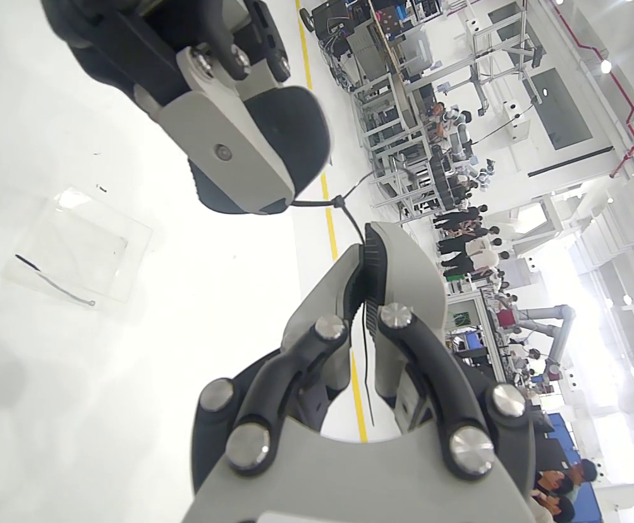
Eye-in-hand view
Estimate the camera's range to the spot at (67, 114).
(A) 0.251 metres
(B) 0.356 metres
(B)
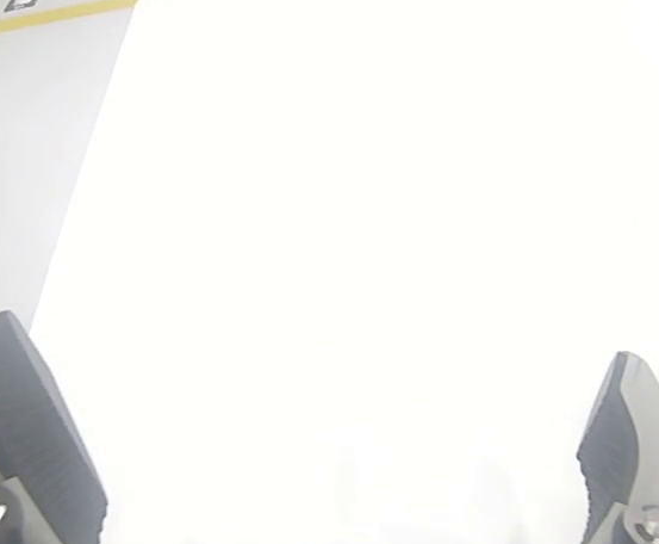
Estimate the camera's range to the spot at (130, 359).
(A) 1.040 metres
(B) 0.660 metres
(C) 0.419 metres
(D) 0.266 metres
(D)
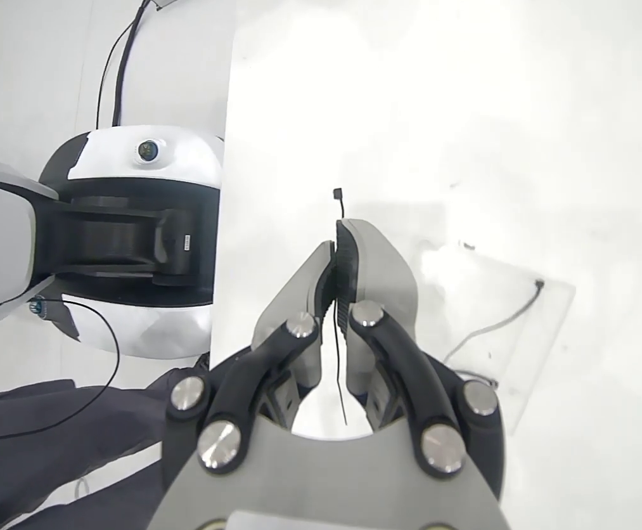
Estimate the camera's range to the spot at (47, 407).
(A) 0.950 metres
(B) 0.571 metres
(B)
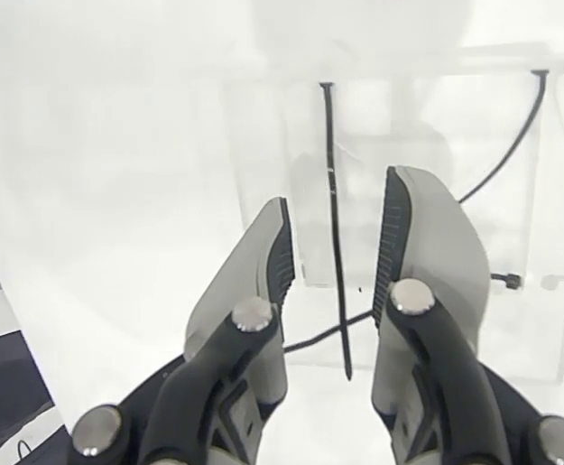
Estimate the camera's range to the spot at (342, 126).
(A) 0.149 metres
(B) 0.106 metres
(A)
